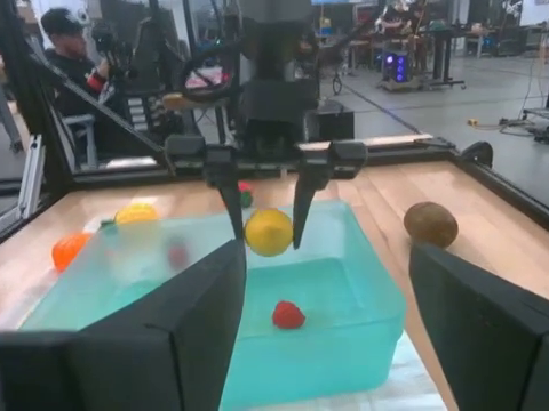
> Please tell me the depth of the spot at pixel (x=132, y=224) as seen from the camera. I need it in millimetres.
Around 390 millimetres.
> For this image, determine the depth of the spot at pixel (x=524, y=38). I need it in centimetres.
About 484.9 centimetres.
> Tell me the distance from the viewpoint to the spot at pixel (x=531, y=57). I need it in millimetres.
The spot at pixel (x=531, y=57) sits about 4935 millimetres away.
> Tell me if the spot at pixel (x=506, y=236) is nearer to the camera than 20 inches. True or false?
True
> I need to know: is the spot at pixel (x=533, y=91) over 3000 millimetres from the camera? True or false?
True
